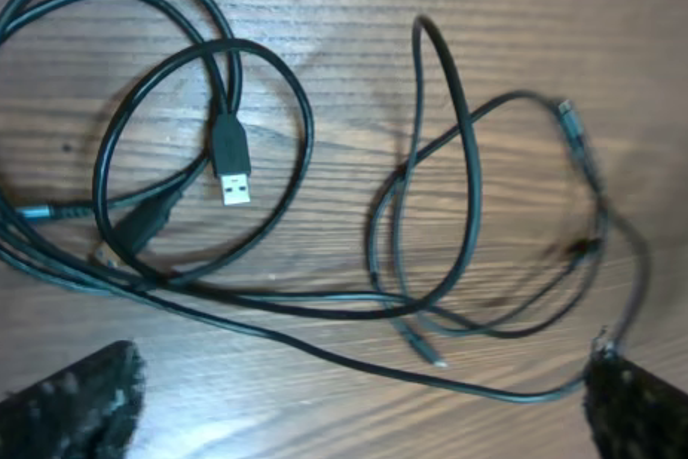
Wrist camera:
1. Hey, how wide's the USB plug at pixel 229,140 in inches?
0.7 inches.
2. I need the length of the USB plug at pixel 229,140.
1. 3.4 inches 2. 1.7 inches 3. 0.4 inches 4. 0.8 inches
2. 1.7 inches
